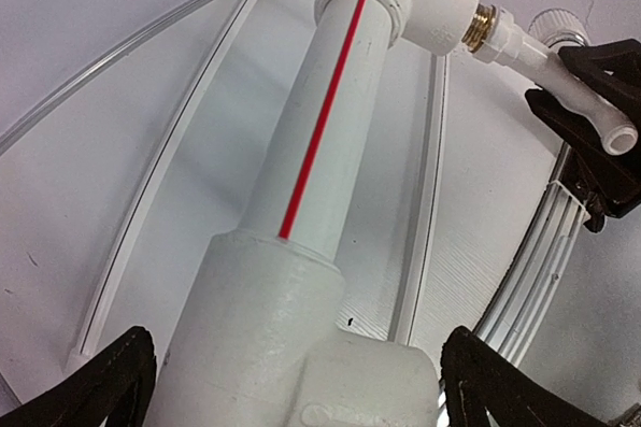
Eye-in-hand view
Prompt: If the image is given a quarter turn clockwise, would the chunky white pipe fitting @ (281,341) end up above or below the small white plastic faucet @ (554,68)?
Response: Above

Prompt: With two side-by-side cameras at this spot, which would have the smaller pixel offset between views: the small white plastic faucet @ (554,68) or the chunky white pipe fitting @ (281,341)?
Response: The small white plastic faucet

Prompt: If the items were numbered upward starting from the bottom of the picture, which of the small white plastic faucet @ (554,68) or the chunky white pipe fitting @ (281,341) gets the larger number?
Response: The small white plastic faucet

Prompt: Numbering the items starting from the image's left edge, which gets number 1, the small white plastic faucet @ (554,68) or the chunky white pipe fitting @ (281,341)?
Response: The chunky white pipe fitting

